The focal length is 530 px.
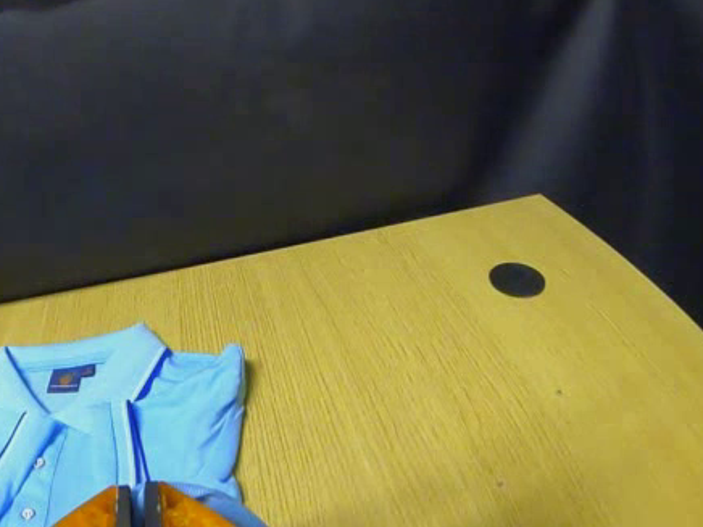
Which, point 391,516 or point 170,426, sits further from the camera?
point 170,426

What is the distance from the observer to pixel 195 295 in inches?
18.67

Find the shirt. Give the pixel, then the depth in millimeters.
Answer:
(50,450), 294 millimeters

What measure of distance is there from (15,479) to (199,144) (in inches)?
13.86

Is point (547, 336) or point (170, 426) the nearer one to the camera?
point (170, 426)

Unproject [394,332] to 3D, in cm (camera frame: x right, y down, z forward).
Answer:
(3.8, 6.3, 42.8)

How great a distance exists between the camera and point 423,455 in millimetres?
322

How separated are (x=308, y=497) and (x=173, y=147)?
34.3cm

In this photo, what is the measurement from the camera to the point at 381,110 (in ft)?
1.635

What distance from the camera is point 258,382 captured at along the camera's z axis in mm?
379

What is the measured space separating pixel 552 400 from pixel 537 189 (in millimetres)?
393

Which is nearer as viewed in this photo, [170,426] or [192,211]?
[170,426]

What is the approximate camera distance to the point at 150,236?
0.473 meters

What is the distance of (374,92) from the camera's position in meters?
0.484

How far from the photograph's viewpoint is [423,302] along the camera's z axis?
0.462 m

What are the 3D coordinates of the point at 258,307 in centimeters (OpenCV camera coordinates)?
(-8.3, 4.5, 46.1)

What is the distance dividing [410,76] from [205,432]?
41.1 cm

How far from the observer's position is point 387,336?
42.4cm
